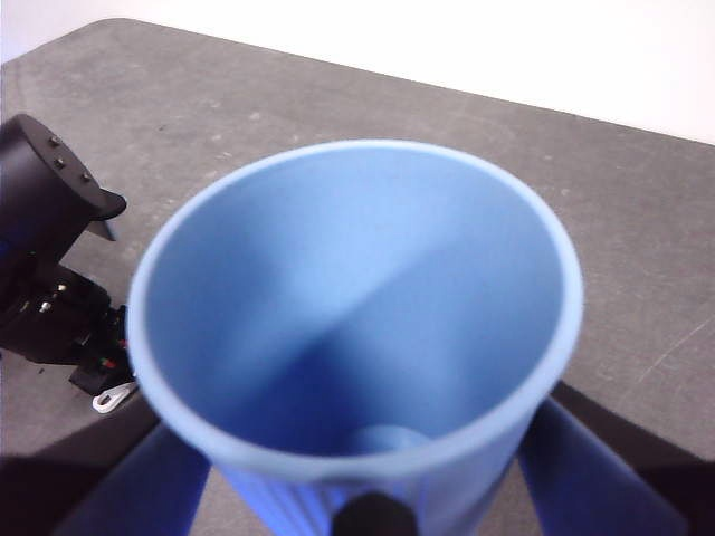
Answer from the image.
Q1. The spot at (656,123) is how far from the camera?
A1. 0.687 meters

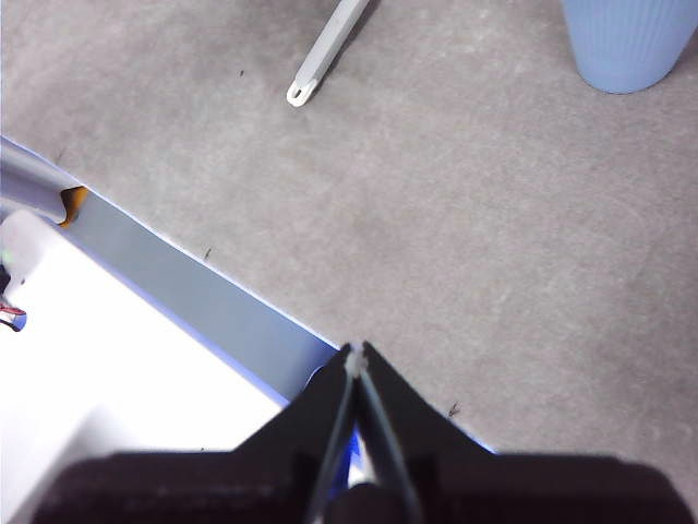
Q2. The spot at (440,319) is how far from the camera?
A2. 0.299 meters

